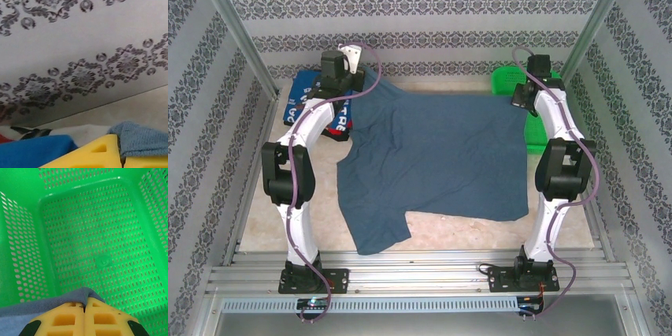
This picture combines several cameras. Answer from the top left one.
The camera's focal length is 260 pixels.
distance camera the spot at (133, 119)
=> 14.4 inches
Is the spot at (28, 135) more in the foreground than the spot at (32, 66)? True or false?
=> False
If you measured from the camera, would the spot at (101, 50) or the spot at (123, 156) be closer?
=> The spot at (123, 156)
